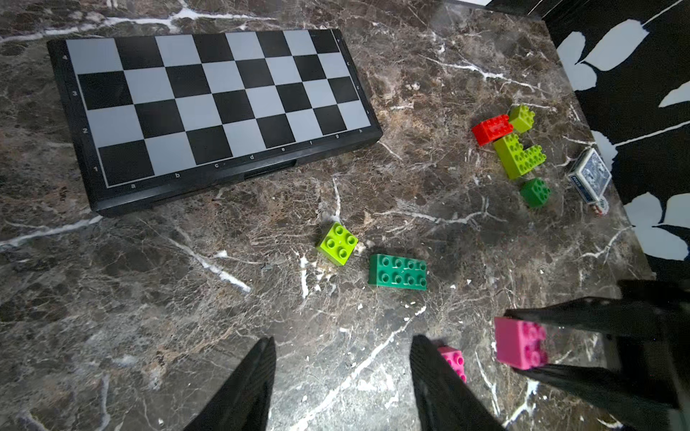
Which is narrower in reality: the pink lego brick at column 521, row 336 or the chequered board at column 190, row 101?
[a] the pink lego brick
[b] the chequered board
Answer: a
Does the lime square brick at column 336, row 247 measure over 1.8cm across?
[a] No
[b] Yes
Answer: b
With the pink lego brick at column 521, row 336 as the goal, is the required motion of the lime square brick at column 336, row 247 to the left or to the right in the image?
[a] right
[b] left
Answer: a
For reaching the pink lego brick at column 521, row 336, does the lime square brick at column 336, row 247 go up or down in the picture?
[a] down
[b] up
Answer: a
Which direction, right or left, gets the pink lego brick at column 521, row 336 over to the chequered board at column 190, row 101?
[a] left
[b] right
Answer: a
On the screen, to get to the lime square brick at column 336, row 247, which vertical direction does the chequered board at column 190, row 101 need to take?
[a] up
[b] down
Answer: b
